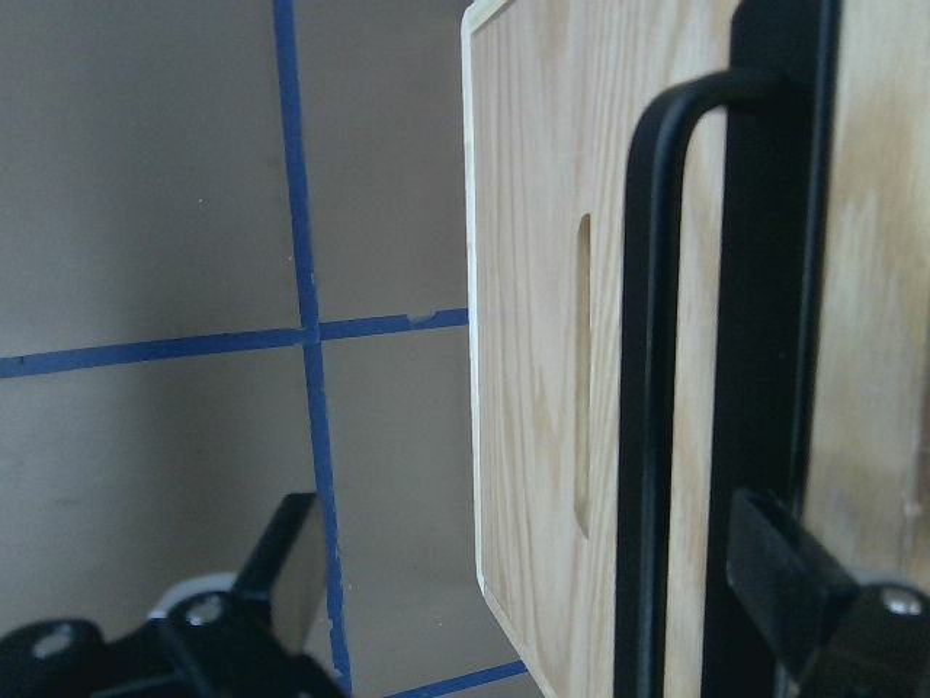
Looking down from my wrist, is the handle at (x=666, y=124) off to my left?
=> Nope.
